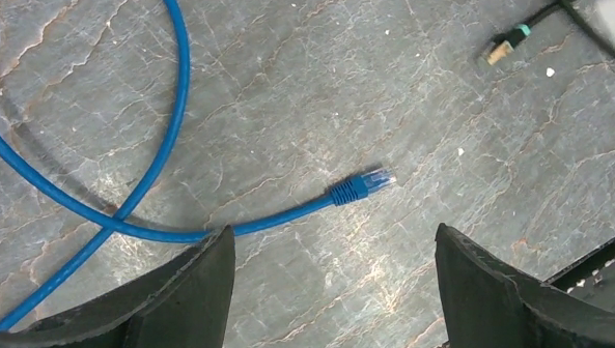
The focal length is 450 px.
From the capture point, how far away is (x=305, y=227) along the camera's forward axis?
285mm

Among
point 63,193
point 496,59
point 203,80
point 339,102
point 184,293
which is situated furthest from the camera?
point 496,59

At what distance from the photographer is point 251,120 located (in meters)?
0.272

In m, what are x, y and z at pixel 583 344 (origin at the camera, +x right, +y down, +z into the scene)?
(0.036, 0.022, 0.055)

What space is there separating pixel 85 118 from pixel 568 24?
1.106 ft

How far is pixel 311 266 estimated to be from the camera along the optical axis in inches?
11.30

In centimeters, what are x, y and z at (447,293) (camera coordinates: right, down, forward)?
(4.1, 3.5, 12.7)

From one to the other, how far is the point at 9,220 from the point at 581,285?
39.4 cm

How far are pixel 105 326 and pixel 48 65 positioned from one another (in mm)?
216

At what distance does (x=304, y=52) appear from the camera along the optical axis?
0.277 m

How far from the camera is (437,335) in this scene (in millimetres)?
314

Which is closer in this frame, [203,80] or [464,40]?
[203,80]

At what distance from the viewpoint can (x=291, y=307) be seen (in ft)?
0.937

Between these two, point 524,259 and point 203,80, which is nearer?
point 203,80

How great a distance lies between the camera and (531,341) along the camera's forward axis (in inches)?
2.76

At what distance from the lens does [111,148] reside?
254 millimetres

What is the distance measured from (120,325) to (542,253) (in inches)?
13.31

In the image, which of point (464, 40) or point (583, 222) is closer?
point (464, 40)

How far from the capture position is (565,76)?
329 millimetres

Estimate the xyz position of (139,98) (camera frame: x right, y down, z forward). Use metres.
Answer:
(-0.092, -0.041, 0.256)

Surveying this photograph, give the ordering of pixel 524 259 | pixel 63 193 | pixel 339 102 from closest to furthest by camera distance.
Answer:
pixel 63 193
pixel 339 102
pixel 524 259

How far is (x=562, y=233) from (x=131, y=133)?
1.039 feet

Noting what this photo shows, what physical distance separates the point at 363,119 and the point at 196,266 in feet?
0.658
